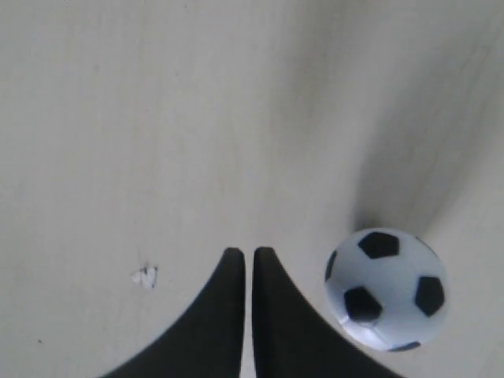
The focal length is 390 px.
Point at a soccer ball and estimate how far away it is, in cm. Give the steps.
Location: (386, 279)
Edges: (386, 228), (386, 350)
Size in pixels = 350 - 228 = 122 px
True size: about 3.3 cm
Distance = focal length * true size / size in pixels = 390 * 3.3 / 122 = 10.5 cm
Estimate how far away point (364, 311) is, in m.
0.10
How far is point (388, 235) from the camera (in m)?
0.11
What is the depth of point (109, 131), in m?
0.14
